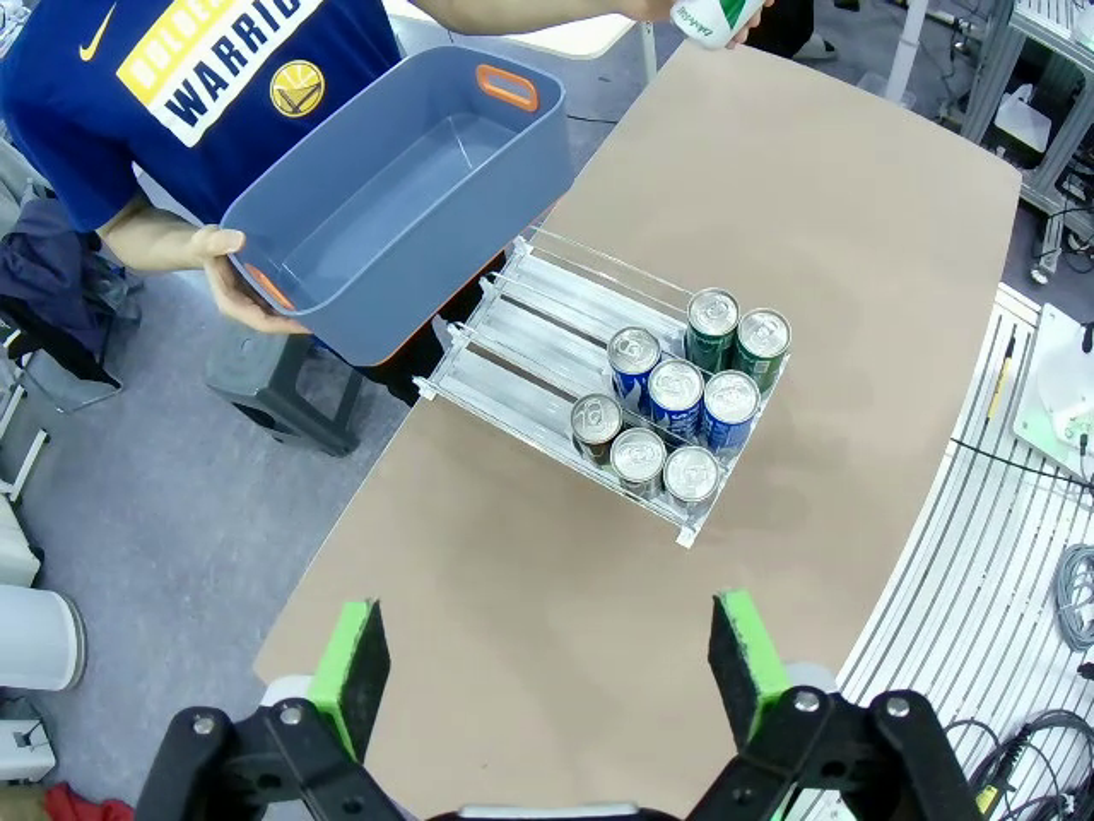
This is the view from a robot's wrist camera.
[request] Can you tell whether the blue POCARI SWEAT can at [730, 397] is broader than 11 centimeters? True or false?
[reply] False.
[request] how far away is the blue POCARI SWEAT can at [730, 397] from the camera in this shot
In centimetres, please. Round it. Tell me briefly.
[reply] The distance between the lens and the blue POCARI SWEAT can at [730, 397] is 55 centimeters.
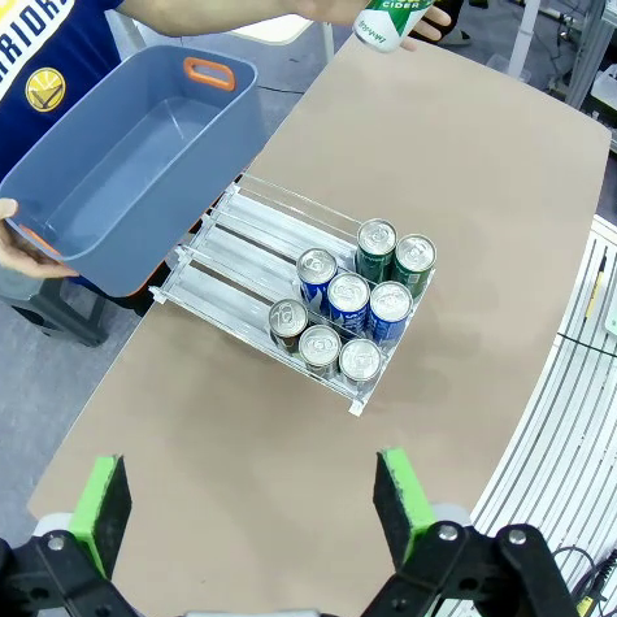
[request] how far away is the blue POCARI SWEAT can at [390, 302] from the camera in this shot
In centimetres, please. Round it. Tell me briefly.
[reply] The distance between the lens and the blue POCARI SWEAT can at [390, 302] is 55 centimeters.
